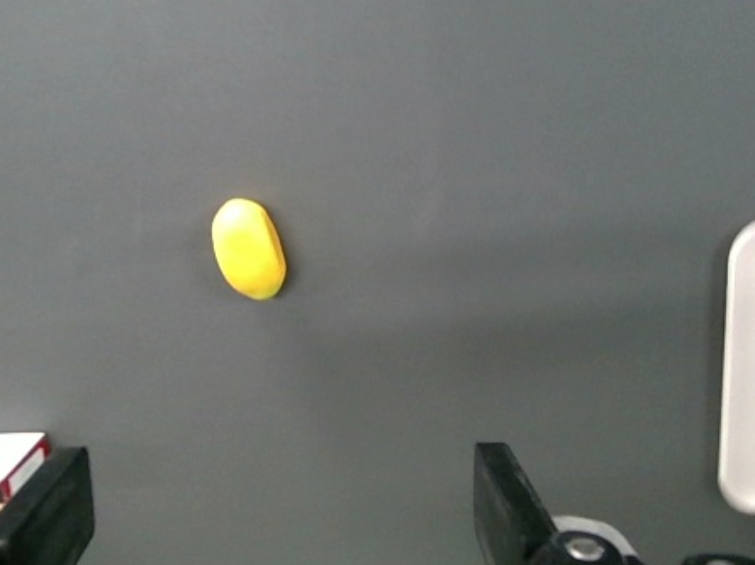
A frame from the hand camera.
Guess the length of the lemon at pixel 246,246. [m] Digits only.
0.086

